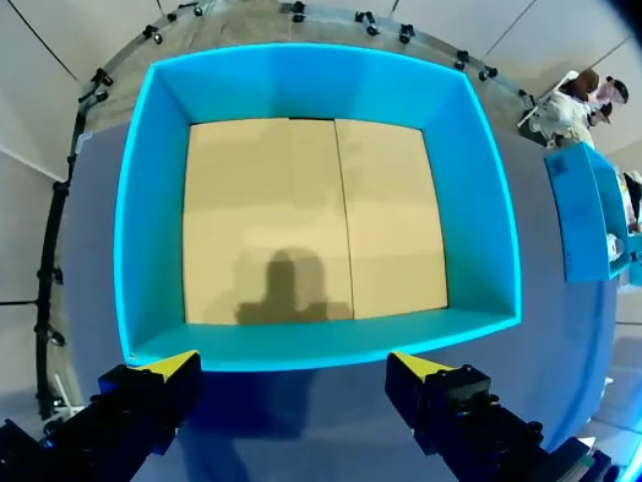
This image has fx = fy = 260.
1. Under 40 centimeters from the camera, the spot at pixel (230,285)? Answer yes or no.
yes
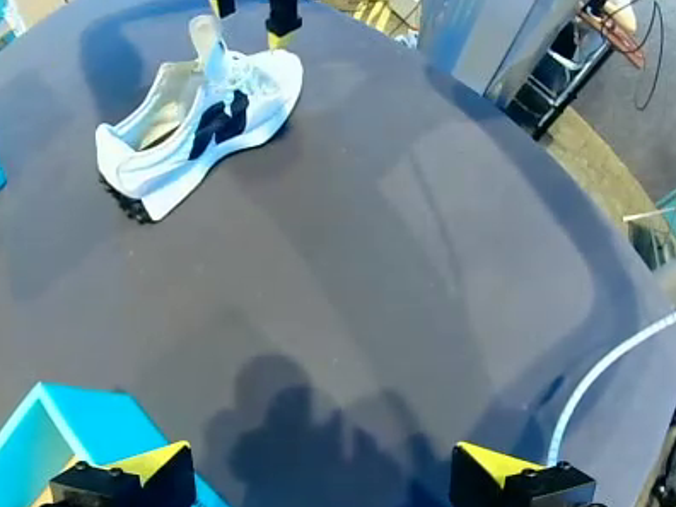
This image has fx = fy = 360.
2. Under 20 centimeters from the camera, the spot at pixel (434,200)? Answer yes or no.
no
